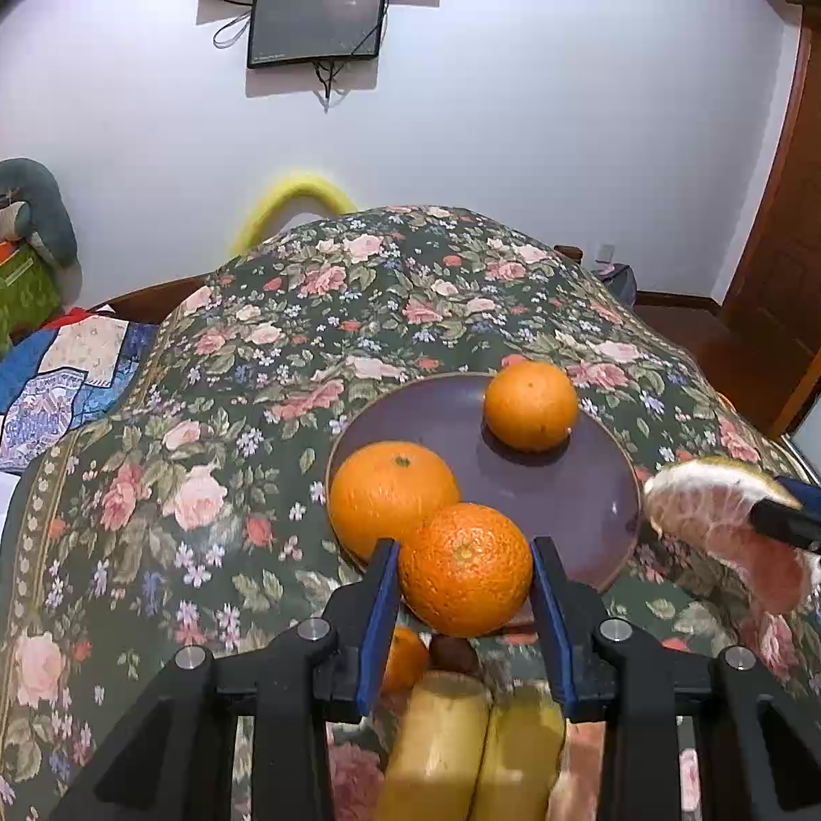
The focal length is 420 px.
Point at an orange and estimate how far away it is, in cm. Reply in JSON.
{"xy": [464, 569], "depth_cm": 9.6}
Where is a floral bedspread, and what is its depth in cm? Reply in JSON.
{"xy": [174, 522], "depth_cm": 20.4}
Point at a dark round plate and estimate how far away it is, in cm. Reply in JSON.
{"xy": [578, 494], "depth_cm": 26.8}
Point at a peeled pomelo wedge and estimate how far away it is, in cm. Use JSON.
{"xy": [700, 500], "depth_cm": 19.2}
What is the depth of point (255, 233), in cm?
115.9
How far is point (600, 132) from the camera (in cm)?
124.0
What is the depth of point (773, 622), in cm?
20.3
